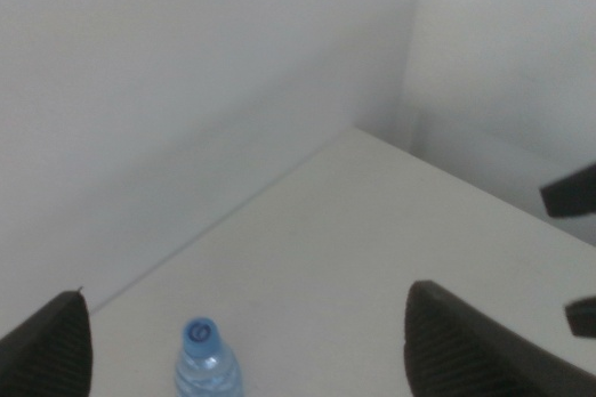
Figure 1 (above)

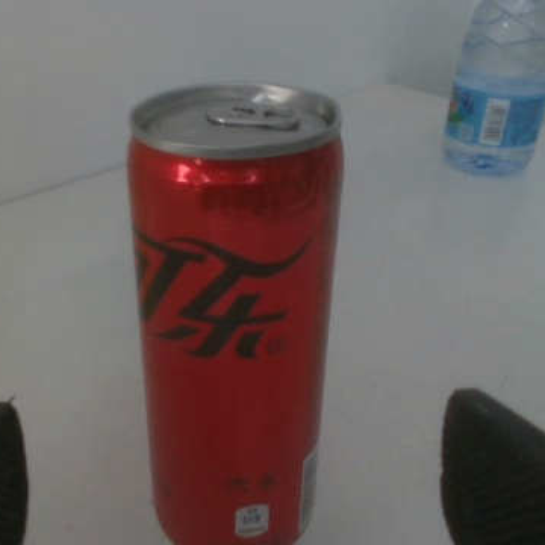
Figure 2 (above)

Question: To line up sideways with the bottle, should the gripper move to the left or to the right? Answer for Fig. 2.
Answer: right

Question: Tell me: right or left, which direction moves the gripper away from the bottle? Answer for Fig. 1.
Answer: right

